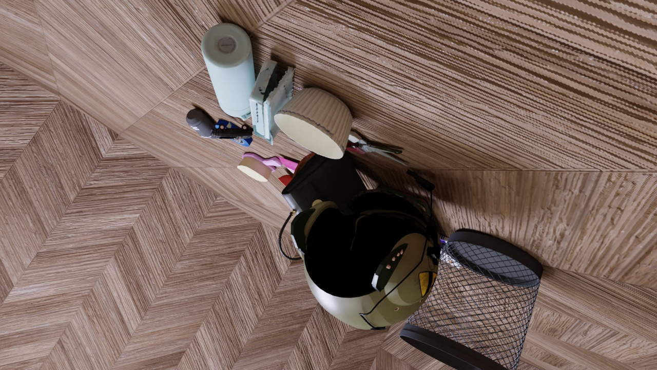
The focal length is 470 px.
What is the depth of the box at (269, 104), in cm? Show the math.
Opposite edges: (288, 67), (261, 137)
True span parallel to the image plane ≈ 11.6 cm
Span in pixels = √((288 - 261)² + (137 - 67)²) = 75 px
Depth = focal length · true span / span in pixels = 470 · 11.6 / 75 = 72.7 cm
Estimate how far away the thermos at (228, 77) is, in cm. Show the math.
Opposite edges: (219, 23), (246, 119)
True span parallel to the image plane ≈ 14.9 cm
Span in pixels = √((246 - 219)² + (119 - 23)²) = 100 px
Depth = focal length · true span / span in pixels = 470 · 14.9 / 100 = 70.0 cm
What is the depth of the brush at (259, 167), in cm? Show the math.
Opposite edges: (237, 166), (281, 166)
True span parallel to the image plane ≈ 12.1 cm
Span in pixels = 281 - 237 = 44 px
Depth = focal length · true span / span in pixels = 470 · 12.1 / 44 = 129.2 cm
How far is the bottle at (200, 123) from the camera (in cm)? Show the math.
Opposite edges: (187, 113), (211, 135)
True span parallel to the image plane ≈ 8.2 cm
Span in pixels = √((211 - 187)² + (135 - 113)²) = 33 px
Depth = focal length · true span / span in pixels = 470 · 8.2 / 33 = 116.8 cm
